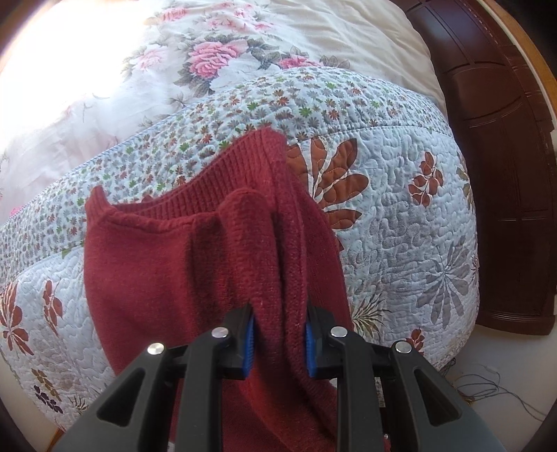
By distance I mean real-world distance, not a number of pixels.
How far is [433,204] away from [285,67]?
39.1cm

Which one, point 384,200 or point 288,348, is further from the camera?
point 384,200

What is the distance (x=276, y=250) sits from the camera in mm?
102

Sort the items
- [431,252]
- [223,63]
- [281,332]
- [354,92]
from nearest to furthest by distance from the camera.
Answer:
[281,332], [354,92], [431,252], [223,63]

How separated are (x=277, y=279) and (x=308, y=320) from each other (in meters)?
0.023

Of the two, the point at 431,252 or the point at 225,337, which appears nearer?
the point at 225,337

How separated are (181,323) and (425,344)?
0.435 metres

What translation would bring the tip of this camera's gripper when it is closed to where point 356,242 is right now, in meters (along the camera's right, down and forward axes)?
(0.103, -0.026, 0.140)

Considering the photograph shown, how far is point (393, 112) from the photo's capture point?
228mm

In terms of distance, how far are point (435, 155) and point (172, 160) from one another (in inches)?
15.01

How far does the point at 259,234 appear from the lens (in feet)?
0.326

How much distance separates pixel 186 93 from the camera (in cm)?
35.0

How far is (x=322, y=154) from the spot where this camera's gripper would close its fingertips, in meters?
0.165

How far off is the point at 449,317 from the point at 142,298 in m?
0.489

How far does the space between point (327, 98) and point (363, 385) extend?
26.8 cm

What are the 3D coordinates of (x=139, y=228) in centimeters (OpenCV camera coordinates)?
(-10.9, -0.6, 14.3)

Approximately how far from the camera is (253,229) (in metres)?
0.100

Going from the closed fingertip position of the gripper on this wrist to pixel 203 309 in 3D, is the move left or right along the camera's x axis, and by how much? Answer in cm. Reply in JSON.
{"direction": "left", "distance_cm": 4.6}

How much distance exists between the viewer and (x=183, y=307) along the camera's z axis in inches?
4.78

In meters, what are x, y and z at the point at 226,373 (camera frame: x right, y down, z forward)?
(-0.019, 0.051, 0.065)

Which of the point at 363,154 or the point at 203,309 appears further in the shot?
the point at 363,154

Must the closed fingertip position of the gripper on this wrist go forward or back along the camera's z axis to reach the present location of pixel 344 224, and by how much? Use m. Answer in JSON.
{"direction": "forward", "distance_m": 0.126}

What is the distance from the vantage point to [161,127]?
0.264m

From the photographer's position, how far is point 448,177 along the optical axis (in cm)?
26.0

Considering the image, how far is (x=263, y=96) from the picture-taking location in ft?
0.722

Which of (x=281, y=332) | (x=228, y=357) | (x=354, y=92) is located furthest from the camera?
(x=354, y=92)

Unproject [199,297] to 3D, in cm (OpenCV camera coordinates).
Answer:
(-4.9, 3.8, 12.3)
